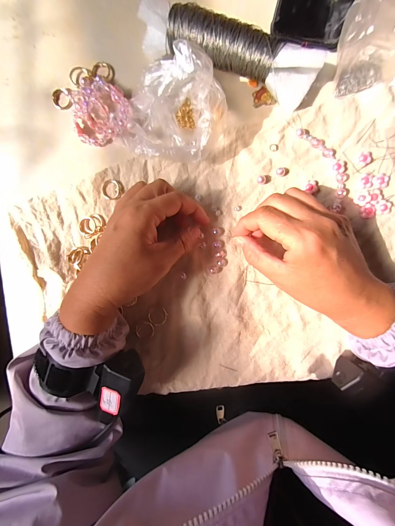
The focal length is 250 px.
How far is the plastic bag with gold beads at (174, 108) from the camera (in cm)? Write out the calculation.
Edges: (181, 39), (181, 161)
Physical span ≈ 11.7 cm
Apparent span = 161 − 39 = 122 px
Distance = focal length × physical span / apparent span = 250 × 11.7 / 122 = 24.0 cm
